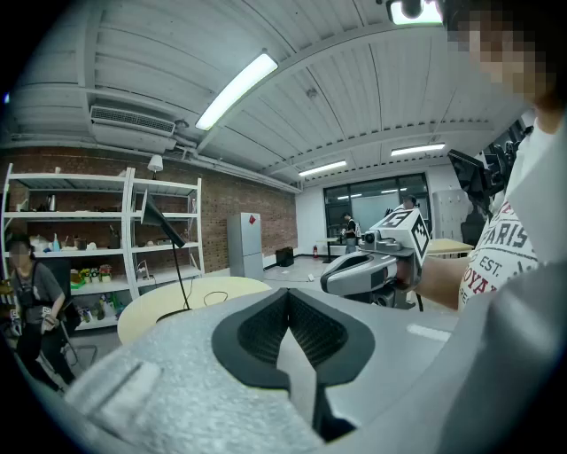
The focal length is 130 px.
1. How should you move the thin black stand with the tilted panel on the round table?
Grip the stem gently, keeping it upright
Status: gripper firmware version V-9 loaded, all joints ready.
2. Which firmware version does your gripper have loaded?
My gripper has firmware version V-9 loaded.
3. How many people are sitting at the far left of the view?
Just one
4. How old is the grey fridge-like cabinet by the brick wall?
I can't tell its age from a photo.
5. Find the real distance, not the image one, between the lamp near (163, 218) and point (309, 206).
About 14.8 feet.
